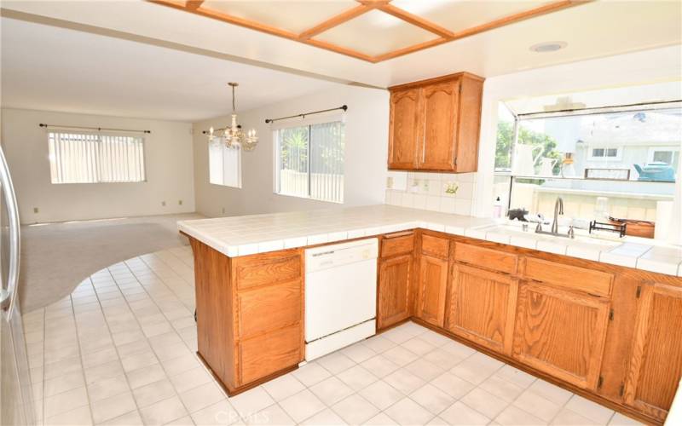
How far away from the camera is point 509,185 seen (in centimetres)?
355

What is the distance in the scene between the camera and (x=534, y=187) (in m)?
4.02

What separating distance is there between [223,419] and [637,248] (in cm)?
253

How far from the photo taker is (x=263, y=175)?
19.7 ft

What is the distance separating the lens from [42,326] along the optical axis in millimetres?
2820

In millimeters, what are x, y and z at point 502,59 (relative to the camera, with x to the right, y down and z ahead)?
(1133, -1079, 2471)

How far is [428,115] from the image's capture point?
10.1ft

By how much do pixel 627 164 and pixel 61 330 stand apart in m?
5.02

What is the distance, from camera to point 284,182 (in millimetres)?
5652

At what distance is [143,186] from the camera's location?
8.31 metres

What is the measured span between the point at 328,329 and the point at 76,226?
702cm

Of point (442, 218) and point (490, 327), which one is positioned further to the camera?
point (442, 218)

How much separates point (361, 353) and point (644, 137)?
3.01m

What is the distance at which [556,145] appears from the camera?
3.72 m

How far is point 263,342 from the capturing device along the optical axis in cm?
212

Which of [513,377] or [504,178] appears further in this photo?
[504,178]

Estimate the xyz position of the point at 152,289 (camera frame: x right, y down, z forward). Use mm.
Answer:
(-1968, 795, 3672)

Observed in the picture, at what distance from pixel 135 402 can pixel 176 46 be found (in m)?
2.57

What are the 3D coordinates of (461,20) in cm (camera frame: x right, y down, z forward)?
(67, -108, 197)

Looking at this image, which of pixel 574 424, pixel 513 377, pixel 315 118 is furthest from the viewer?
pixel 315 118

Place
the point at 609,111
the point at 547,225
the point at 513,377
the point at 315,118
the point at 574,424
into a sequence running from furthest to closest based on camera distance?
the point at 315,118 > the point at 609,111 > the point at 547,225 > the point at 513,377 > the point at 574,424

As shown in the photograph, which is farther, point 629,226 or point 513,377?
point 629,226

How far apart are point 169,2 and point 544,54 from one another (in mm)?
2251
